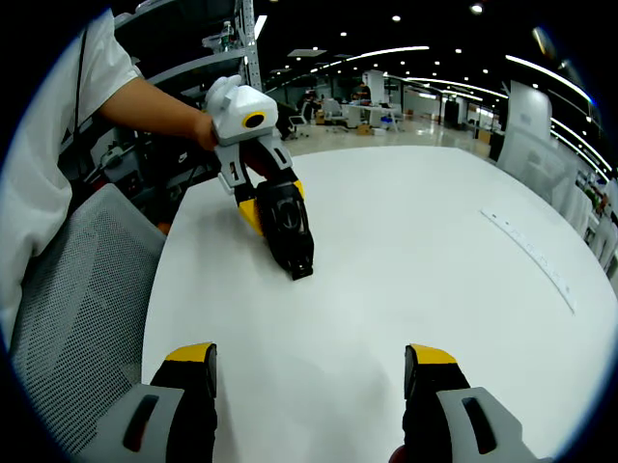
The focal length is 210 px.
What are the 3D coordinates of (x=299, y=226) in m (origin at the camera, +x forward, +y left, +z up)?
(0.211, 0.013, 0.019)

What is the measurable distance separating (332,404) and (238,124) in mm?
285

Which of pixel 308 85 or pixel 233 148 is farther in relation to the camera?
pixel 308 85

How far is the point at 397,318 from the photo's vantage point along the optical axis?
0.550 ft

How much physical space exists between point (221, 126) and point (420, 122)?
19.699 feet

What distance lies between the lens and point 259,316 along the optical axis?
180 mm

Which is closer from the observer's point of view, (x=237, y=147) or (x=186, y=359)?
(x=186, y=359)

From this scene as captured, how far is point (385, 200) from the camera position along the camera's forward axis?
32.7 cm

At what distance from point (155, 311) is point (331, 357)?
212 millimetres

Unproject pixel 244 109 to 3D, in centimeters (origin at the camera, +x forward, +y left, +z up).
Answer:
(18.0, 7.4, 14.8)

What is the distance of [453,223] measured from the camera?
26.4 centimetres

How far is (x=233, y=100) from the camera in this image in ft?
0.570

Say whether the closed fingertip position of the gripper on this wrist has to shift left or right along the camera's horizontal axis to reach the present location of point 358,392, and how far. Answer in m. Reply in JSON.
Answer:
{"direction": "right", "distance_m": 0.031}

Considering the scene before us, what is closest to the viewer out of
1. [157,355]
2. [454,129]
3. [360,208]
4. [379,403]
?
[379,403]

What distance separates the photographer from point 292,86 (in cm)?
453.1

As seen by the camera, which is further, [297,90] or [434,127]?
[297,90]

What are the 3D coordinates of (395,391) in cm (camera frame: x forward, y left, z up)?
(11.8, -6.4, -11.3)

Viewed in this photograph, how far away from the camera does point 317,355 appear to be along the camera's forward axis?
0.491ft

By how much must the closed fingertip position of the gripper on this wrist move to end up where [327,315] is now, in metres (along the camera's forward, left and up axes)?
(0.053, -0.010, -0.003)

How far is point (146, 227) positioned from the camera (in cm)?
28.4

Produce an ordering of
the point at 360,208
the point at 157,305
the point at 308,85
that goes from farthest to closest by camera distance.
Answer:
the point at 308,85, the point at 360,208, the point at 157,305

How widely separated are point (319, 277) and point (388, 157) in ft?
1.563

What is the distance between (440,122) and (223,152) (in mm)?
6218

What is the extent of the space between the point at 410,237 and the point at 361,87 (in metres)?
6.180

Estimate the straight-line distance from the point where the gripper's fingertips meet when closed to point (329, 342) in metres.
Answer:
0.040

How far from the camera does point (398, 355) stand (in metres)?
0.141

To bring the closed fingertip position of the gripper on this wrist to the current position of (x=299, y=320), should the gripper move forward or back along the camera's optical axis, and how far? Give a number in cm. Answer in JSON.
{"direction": "forward", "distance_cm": 5.0}
